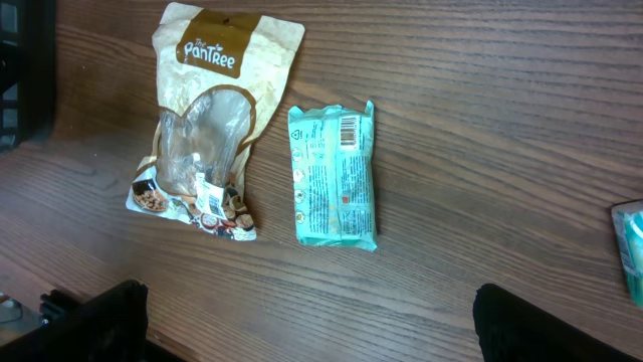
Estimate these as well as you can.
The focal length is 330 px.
For alignment with the barcode at 349,121, how should the TCP move across and up or down in its own frame? Answer in millimetres. Use signs: + is right and up. -> (+25, +2)
Estimate the distance from the camera to the barcode at 349,121. Answer in millimetres. -> 273
Can you tell me the distance from the gripper's fingers to the green wipes packet at 332,131? Answer in millimetres. -> 198
